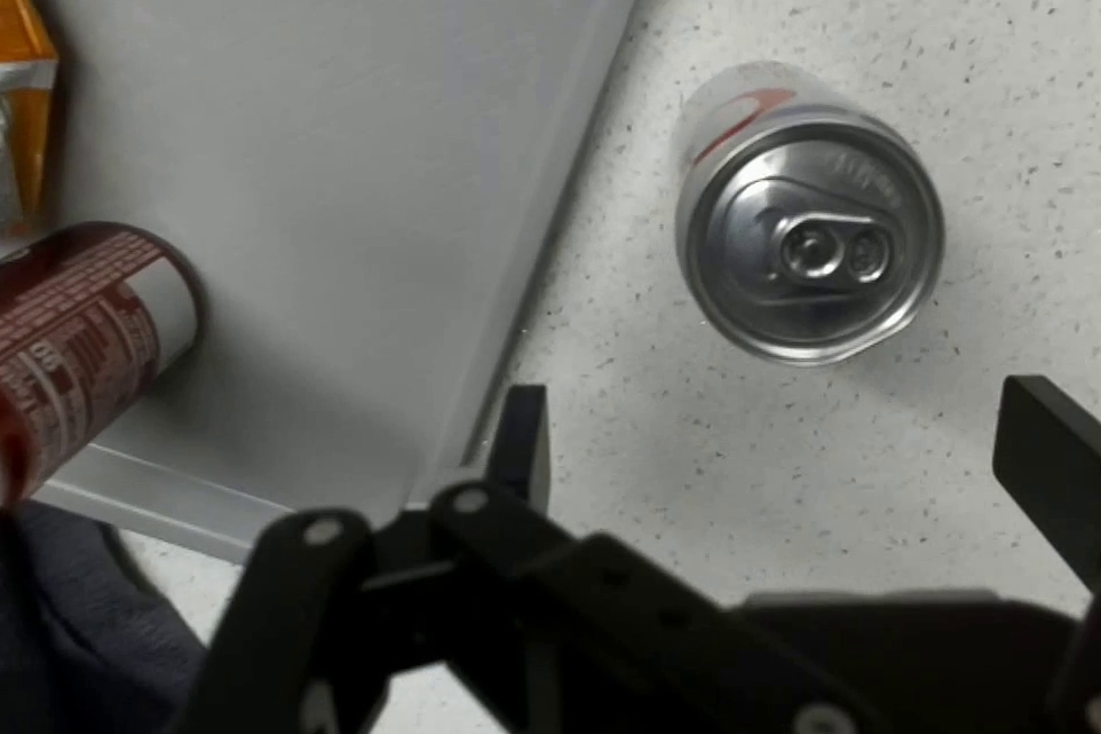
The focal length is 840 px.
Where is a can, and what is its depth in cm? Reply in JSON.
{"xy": [809, 218], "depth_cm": 17.4}
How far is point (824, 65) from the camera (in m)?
0.261
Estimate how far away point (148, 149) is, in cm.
27.4
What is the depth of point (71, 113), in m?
0.270
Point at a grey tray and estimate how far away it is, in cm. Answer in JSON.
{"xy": [331, 69], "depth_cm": 26.3}
